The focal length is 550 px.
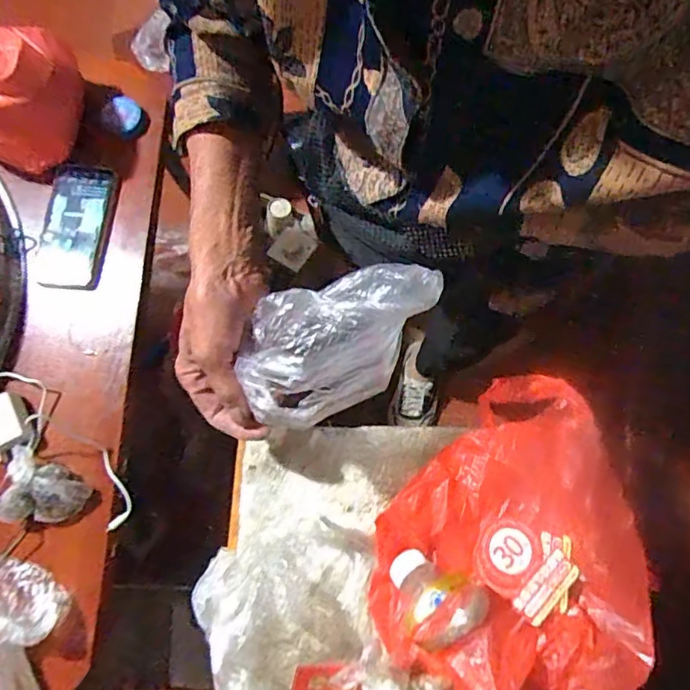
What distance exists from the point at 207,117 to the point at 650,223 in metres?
0.30

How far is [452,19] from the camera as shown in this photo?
0.668ft

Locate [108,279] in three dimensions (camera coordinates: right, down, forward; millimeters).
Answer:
(-301, -85, 721)

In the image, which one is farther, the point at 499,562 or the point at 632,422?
the point at 632,422

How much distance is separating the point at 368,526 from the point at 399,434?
7.7cm

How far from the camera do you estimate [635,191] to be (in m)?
0.21

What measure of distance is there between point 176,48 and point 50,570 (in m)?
0.57

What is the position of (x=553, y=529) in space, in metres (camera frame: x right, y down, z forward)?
(0.162, 0.142, 0.428)

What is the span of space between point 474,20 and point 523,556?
14.51 inches

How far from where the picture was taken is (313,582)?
43.7 cm

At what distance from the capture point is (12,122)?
0.68 m

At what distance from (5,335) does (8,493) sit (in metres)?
0.21

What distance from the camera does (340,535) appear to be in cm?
44.8

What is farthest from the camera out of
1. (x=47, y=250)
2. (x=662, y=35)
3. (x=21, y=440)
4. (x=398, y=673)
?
(x=47, y=250)

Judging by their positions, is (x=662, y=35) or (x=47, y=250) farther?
(x=47, y=250)

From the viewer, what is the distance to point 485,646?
0.40 metres

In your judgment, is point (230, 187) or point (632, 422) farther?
point (632, 422)

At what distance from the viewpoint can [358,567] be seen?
1.443 feet

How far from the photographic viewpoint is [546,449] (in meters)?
0.44

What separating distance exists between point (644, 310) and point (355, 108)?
1.514ft

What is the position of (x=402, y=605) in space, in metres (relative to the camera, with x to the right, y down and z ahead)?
(0.044, 0.198, 0.428)

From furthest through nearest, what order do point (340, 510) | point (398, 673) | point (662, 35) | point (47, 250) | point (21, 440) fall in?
1. point (47, 250)
2. point (21, 440)
3. point (340, 510)
4. point (398, 673)
5. point (662, 35)

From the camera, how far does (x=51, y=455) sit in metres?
0.66
